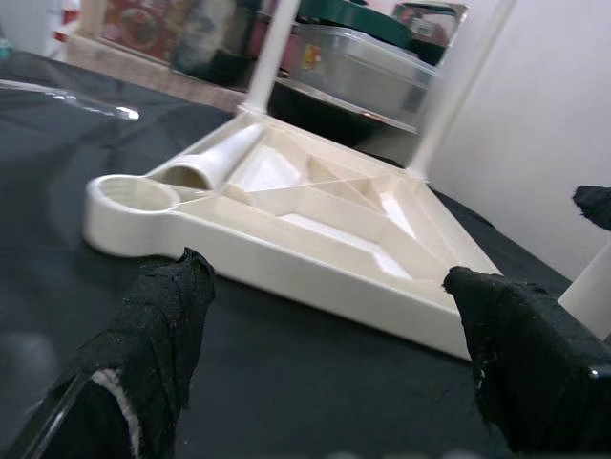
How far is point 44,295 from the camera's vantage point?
0.166m

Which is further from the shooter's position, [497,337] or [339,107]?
[339,107]

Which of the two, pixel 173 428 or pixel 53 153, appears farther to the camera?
pixel 53 153

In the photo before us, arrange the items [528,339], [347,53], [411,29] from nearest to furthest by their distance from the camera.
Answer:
[528,339]
[347,53]
[411,29]

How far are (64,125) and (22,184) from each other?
0.123m

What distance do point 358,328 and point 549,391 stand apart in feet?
0.565

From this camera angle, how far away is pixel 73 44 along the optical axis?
72.7 centimetres

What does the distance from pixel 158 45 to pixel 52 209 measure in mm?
714

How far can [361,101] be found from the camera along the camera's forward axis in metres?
0.737

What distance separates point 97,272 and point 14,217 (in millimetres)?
59

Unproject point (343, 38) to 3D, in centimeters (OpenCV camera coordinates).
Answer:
(6.4, -33.8, 68.1)

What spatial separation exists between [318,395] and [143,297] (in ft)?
0.408

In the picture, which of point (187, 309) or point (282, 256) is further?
point (282, 256)

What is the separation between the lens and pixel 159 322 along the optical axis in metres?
0.070

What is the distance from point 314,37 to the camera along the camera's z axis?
760 millimetres

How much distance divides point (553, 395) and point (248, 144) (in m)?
0.397

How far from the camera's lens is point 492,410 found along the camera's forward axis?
7.9cm

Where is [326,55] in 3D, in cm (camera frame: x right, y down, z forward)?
(3.6, -32.6, 72.5)

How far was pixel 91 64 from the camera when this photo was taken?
752mm

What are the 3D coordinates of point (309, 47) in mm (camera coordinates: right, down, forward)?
(5, -366, 775)

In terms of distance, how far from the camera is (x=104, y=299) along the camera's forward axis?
0.176 meters

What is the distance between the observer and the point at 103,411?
56 mm

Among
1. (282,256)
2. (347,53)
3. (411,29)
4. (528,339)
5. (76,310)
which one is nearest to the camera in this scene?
(528,339)
